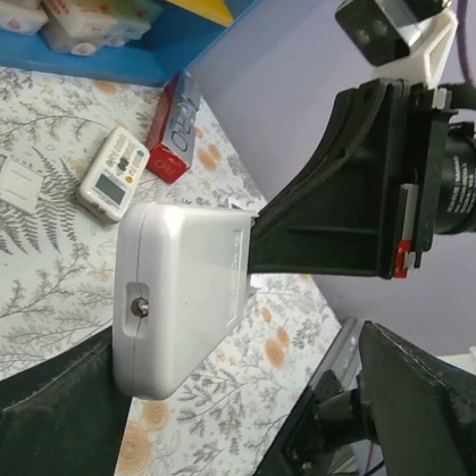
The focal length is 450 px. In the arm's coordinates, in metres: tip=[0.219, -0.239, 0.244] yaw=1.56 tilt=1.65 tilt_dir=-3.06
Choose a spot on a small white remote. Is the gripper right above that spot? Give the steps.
Small white remote: pixel (108, 186)
Spot straight below the gripper: (222, 346)
Gap right in the picture ≈ -0.003 m
Gap up in the picture ≈ 0.279 m
Picture right, in the arm's axes = (cos(yaw), sin(yaw)) = (cos(1.56), sin(1.56)) = (0.011, 1.000)
Picture up, in the arm's axes = (-sin(yaw), cos(yaw)) = (-1.000, 0.011)
Move = gap right × picture right + gap up × picture up = -0.003 × (0.011, 1.000) + 0.279 × (-1.000, 0.011) = (-0.279, 0.000) m
Target = tip + move = (0.219, -0.239) + (-0.279, 0.000) = (-0.060, -0.239) m
Length of the move = √((-0.279)² + 0.000²) = 0.279 m
Lined up (within 0.02 m)? 0.279 ≥ 0.02, so no
